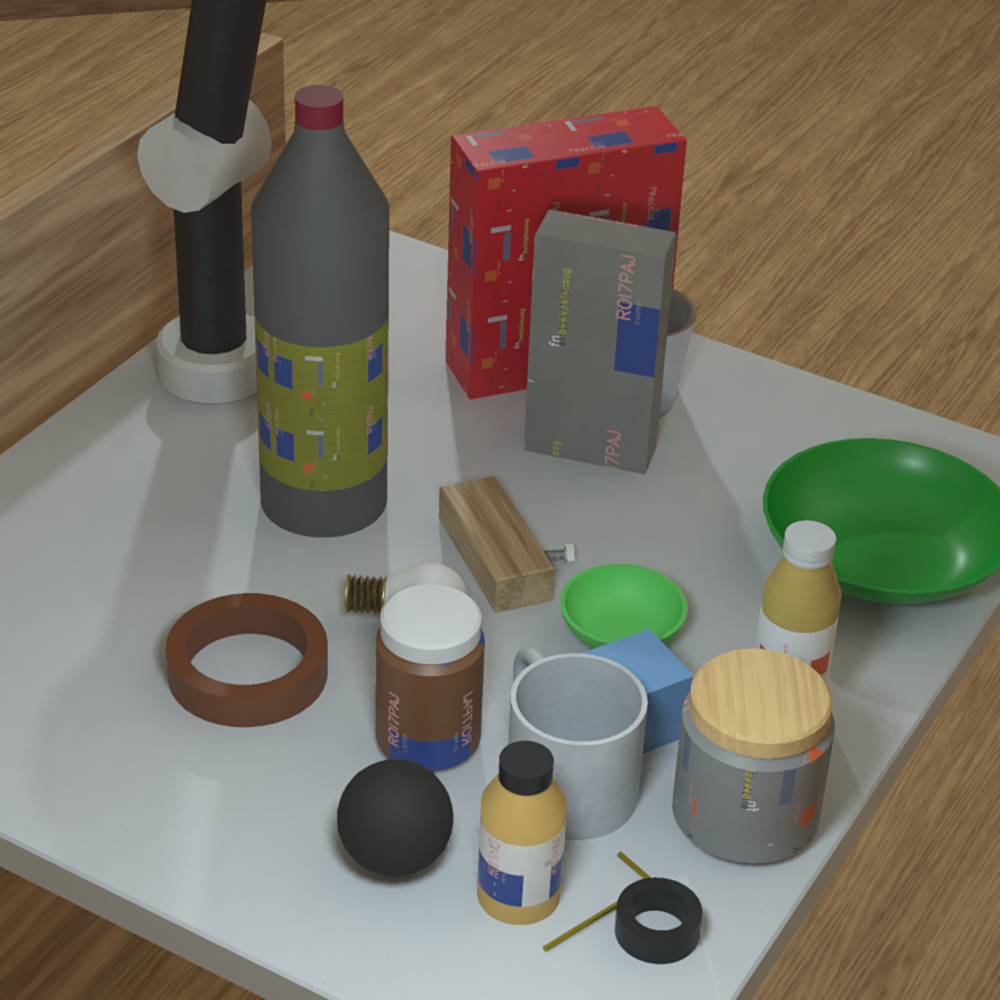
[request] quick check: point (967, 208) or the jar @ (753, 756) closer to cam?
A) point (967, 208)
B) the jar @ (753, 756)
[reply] B) the jar @ (753, 756)
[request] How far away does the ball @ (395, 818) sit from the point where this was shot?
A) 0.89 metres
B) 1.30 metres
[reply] B) 1.30 metres
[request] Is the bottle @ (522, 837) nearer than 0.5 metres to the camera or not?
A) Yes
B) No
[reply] B) No
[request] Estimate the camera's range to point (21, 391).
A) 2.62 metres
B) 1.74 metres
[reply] B) 1.74 metres
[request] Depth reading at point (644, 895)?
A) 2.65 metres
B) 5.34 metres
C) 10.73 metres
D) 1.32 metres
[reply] D) 1.32 metres
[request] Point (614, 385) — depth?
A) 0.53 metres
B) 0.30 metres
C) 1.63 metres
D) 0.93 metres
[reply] C) 1.63 metres
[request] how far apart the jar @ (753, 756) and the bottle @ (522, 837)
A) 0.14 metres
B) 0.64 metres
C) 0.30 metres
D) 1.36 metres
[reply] A) 0.14 metres
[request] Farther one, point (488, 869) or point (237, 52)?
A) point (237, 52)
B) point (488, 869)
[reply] A) point (237, 52)
